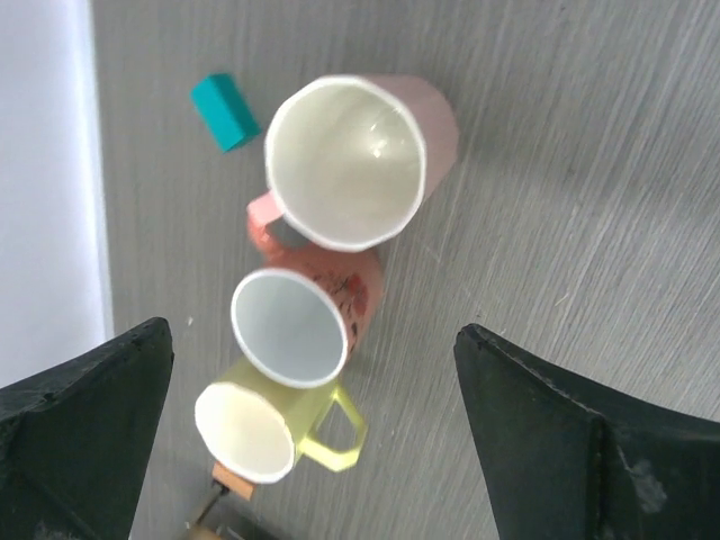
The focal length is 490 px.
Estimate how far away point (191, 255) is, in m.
0.458
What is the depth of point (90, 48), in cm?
41.8
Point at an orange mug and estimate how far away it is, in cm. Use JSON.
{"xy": [294, 314], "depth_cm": 34.3}
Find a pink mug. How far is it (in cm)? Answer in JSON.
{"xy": [362, 129], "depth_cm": 32.4}
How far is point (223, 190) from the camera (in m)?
0.413
